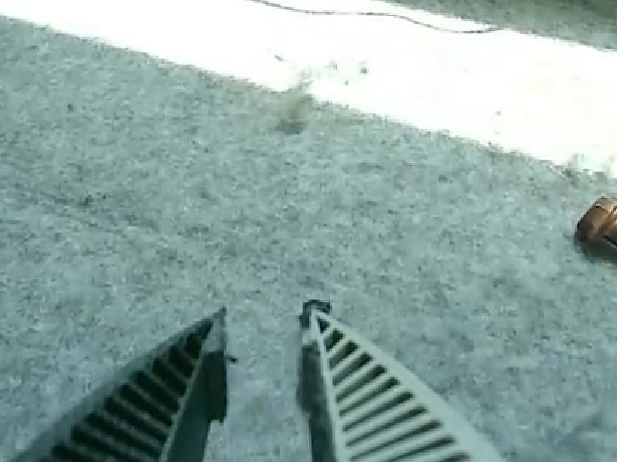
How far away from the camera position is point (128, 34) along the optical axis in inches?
12.73

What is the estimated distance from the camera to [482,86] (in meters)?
0.32

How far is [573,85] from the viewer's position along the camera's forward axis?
0.33m

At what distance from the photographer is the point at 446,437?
0.10 metres

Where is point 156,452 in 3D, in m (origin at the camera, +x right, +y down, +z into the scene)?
(-0.022, 0.032, 0.095)

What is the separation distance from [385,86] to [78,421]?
0.822 feet

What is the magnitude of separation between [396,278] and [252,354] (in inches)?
2.47

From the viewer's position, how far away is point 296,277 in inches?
9.93

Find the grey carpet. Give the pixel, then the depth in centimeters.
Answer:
(14, 239), 25.0 centimeters

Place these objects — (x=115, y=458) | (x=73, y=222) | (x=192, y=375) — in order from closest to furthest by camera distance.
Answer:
(x=115, y=458), (x=192, y=375), (x=73, y=222)

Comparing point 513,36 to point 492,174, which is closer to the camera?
point 492,174

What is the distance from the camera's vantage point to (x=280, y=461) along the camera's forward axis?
0.21m

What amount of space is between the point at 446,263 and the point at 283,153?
8.3cm

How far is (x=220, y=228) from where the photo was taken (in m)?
0.26

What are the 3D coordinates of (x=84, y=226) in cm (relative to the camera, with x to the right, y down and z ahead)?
(-8.8, -0.2, 25.7)

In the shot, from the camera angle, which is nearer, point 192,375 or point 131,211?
point 192,375

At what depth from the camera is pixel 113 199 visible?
0.871ft

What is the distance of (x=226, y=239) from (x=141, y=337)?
0.05 meters
